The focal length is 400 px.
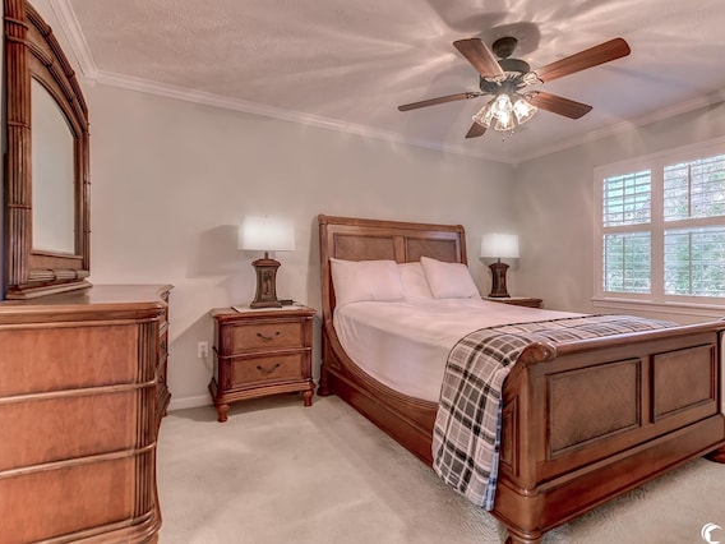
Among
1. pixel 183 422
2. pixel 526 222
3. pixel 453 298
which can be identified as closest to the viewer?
pixel 183 422

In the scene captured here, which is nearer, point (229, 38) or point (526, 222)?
point (229, 38)

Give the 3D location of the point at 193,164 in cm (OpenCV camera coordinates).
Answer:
(-137, -88, 329)

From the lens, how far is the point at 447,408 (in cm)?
180

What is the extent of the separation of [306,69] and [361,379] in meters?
2.25

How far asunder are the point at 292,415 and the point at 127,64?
280cm

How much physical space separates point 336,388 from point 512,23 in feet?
9.63

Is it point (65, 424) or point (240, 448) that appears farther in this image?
point (240, 448)

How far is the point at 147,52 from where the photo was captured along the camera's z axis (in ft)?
8.80

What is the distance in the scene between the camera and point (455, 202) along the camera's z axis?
4.50 meters

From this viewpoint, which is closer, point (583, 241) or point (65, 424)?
point (65, 424)

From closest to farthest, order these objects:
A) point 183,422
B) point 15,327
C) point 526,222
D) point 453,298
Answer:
point 15,327 → point 183,422 → point 453,298 → point 526,222

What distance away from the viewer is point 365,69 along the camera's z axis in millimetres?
2791

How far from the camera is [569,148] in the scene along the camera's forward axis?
4.20 metres

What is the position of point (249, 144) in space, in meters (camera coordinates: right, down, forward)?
(-0.98, -1.11, 3.49)

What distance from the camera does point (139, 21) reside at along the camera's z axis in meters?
2.34

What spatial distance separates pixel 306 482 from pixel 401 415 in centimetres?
63

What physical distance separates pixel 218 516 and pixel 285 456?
0.60 metres

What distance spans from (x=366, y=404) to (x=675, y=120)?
353cm

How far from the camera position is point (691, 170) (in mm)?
3213

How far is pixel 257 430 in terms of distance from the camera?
2.78 metres

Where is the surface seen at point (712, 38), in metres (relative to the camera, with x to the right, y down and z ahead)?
(2.12, -1.41, 2.30)

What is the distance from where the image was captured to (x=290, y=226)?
3300 mm
